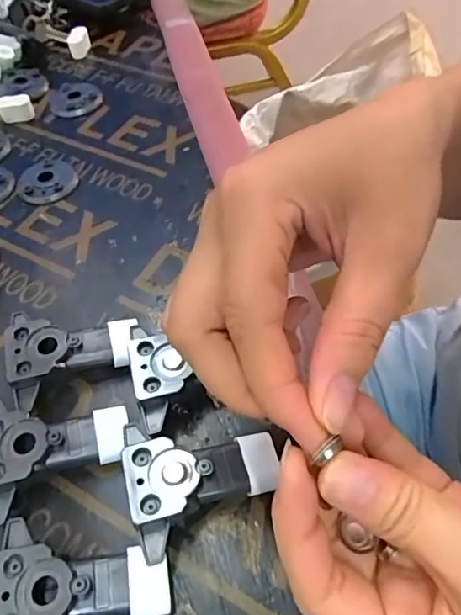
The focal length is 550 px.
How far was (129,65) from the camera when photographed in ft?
1.491

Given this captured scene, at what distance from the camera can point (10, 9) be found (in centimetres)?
47.7

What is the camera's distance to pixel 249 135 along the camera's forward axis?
684 mm

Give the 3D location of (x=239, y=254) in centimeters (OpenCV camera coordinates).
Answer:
(0.3, -1.6, 16.4)

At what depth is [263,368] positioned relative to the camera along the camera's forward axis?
162 mm

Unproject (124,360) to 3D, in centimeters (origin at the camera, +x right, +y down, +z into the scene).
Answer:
(-5.4, 2.7, 27.6)

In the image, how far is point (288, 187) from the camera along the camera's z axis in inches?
6.40

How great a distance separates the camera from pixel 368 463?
0.544 feet

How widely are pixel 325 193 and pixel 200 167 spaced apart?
222 millimetres

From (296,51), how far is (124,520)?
1.987 meters

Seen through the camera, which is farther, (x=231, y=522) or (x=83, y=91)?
(x=83, y=91)

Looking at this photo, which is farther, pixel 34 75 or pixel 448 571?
pixel 34 75

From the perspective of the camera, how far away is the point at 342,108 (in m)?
0.729

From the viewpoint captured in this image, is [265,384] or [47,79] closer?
[265,384]

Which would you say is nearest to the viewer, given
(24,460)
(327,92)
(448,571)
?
(448,571)

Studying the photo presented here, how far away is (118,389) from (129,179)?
0.518 ft

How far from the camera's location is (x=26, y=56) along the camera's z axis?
1.517 ft

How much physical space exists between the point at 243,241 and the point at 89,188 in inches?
9.28

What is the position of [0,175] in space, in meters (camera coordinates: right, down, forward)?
(-0.161, -0.092, 0.375)

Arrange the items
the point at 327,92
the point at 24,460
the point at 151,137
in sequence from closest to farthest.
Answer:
the point at 24,460, the point at 151,137, the point at 327,92

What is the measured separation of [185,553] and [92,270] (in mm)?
170

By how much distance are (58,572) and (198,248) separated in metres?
0.135

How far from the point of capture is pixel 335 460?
6.42 inches
